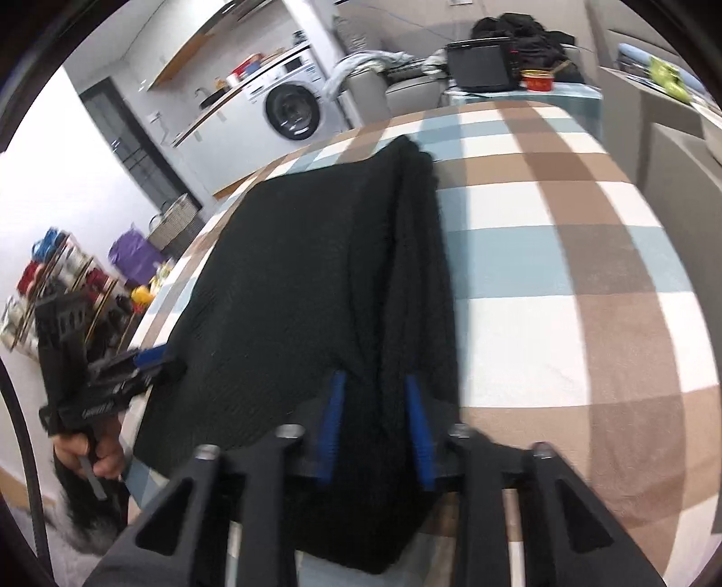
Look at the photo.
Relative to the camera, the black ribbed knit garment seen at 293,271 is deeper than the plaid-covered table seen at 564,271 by 2.6 inches.
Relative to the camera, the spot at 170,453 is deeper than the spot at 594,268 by 1.1 inches.
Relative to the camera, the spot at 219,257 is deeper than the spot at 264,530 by 9.3 inches.
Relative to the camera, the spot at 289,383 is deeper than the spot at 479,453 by 3.8 inches.
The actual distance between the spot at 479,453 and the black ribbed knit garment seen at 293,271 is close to 7.5 inches.
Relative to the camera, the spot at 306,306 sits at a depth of 7.5 inches.
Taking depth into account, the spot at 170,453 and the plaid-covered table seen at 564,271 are 13.4 inches apart.
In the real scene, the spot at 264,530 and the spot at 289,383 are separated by 5.0 inches, point to point.
